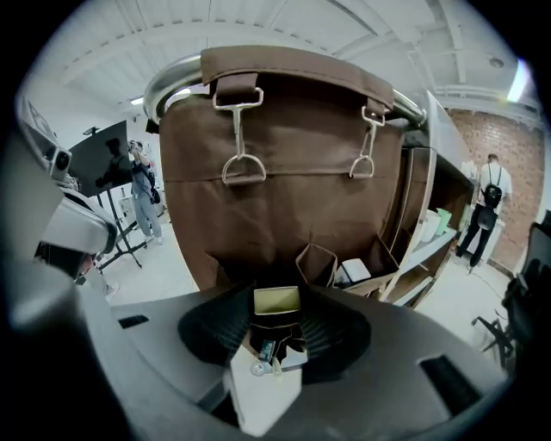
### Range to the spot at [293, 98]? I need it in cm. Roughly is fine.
7

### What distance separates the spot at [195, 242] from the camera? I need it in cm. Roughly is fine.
13

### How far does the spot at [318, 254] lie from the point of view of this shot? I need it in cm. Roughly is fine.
14

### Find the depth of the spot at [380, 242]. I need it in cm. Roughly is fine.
15

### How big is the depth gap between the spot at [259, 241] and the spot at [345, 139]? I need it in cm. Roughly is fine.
4

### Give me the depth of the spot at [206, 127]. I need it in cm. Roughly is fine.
7

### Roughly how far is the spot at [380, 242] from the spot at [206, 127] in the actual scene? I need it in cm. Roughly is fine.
23

